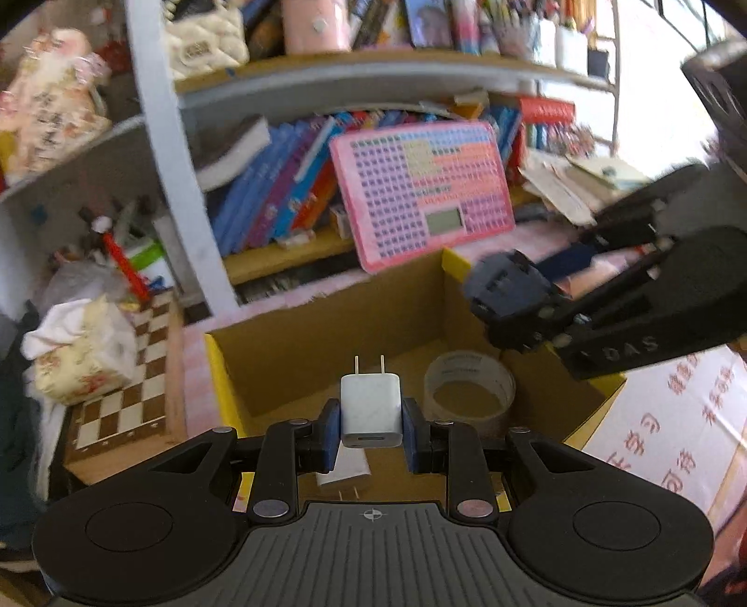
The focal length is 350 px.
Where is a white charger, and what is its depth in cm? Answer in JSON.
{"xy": [369, 397], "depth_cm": 14.2}
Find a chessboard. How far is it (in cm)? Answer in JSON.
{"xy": [120, 428], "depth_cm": 27.0}
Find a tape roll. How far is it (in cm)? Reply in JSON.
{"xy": [460, 365], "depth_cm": 33.6}
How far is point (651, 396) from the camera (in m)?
0.300
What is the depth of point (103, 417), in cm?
28.0
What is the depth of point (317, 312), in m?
0.303
